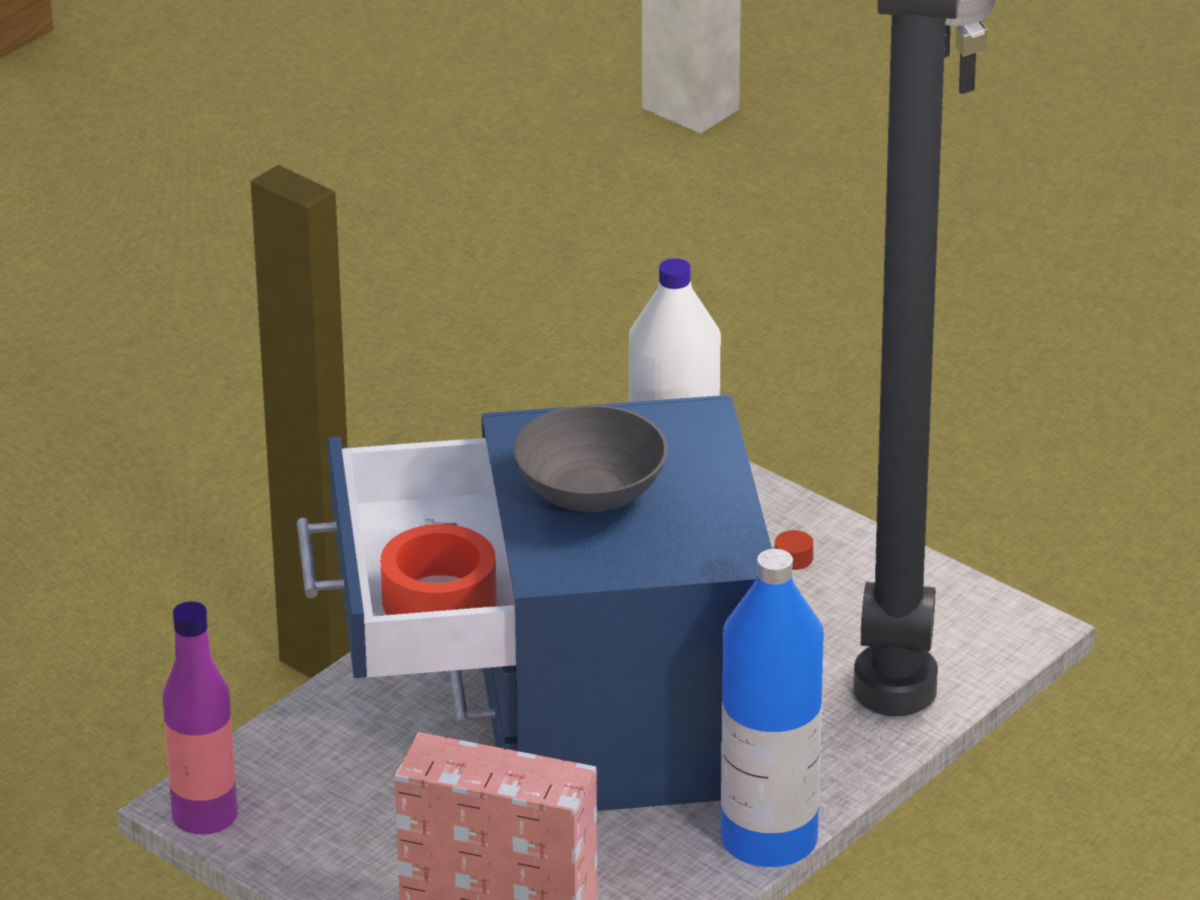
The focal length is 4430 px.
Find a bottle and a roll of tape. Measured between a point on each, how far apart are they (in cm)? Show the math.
Bottle: at (198, 730), depth: about 394.3 cm
Roll of tape: at (435, 559), depth: about 403.4 cm
Gap in the image plane: about 25.6 cm
Depth gap = 403.4 - 394.3 = 9.1 cm
Straight-line distance = sqrt(gap in the image plane^2 + depth gap^2) = sqrt(25.6^2 + 9.1^2) = 27.2 cm
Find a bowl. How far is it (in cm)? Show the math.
Pixel: (590, 456)
Opposite edges: (516, 458), (665, 458)
Size in pixels = 665 - 516 = 149 px
Actual size: about 13.4 cm
Depth = focal length * actual size / size in pixels = 4430 * 13.4 / 149 = 398.4 cm
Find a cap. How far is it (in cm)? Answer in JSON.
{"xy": [796, 547], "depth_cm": 432.9}
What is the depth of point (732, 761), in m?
3.923
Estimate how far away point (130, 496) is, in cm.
591.6
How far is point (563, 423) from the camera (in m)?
4.043
